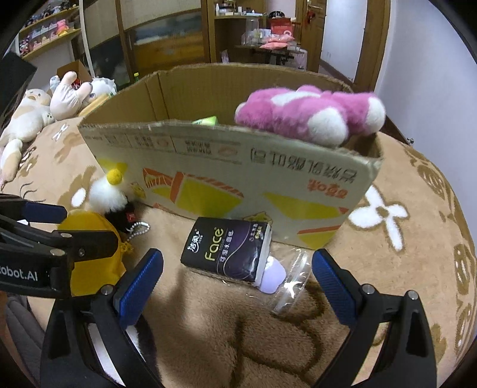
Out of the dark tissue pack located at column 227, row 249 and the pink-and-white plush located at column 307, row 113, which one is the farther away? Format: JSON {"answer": "dark tissue pack"}
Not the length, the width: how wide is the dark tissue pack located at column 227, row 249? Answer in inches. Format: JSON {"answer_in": 1.8}
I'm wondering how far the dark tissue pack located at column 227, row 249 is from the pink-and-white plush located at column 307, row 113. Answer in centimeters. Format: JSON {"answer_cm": 10.2}
